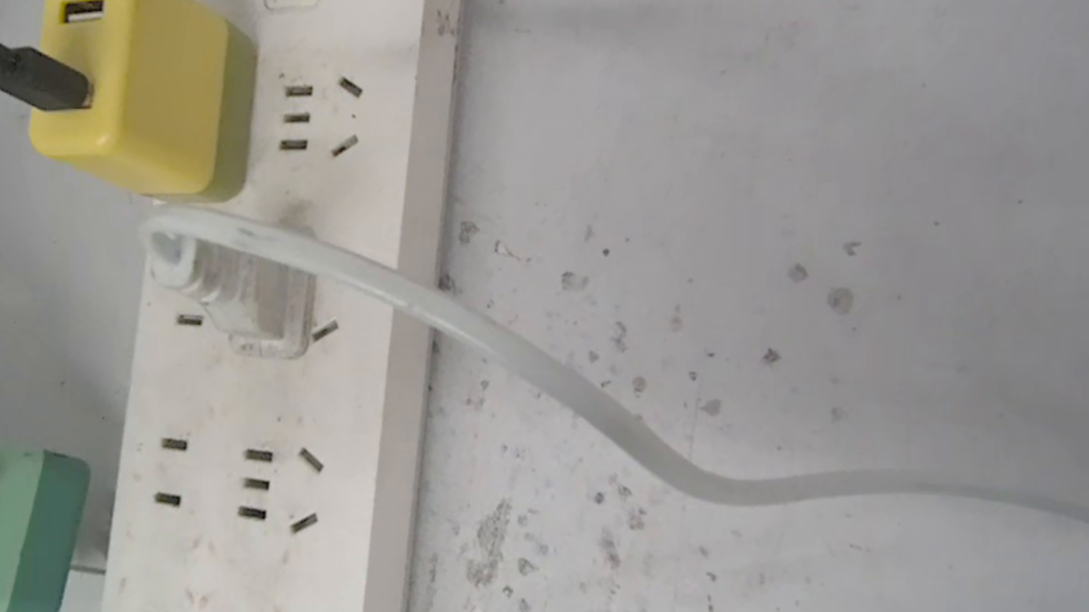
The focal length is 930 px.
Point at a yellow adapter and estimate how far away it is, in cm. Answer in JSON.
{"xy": [167, 59], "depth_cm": 20.2}
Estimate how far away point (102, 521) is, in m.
0.269
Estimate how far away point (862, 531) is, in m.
0.195
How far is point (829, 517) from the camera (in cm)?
19.8
